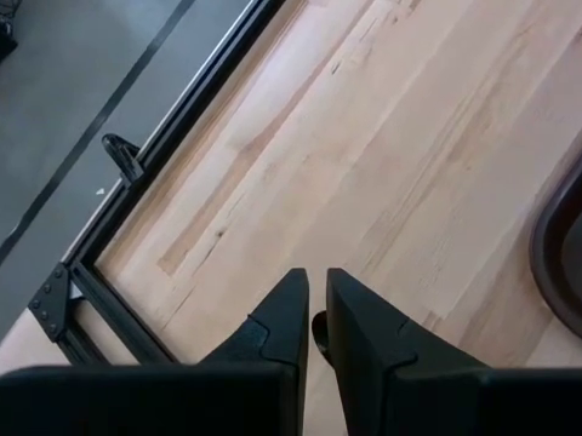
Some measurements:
### Depth reading at the surface at (394, 406) (meters)?
0.063 metres

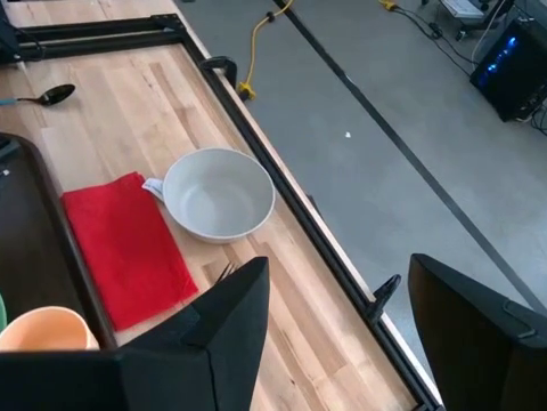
### Depth reading at the surface at (295, 35) (meters)?
2.547 metres

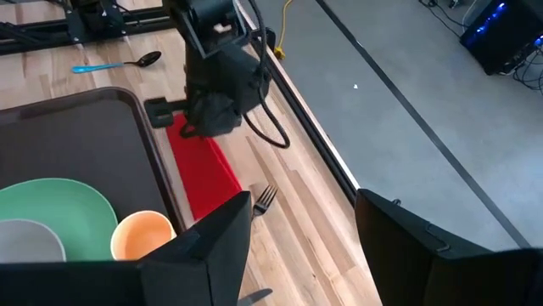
### Depth reading at the surface at (464, 226) (meters)?
1.595 metres

